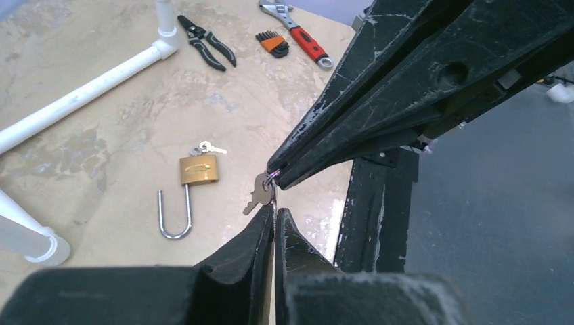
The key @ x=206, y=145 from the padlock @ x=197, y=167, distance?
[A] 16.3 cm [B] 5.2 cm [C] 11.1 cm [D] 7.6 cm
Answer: B
